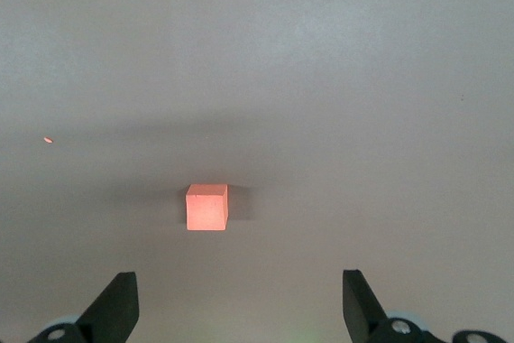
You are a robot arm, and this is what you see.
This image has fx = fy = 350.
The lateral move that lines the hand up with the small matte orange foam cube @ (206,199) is 0.078 m to the left.
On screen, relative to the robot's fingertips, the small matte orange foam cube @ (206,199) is higher.
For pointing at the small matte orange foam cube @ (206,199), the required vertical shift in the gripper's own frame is down.
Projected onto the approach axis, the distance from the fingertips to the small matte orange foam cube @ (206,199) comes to 0.391 m.
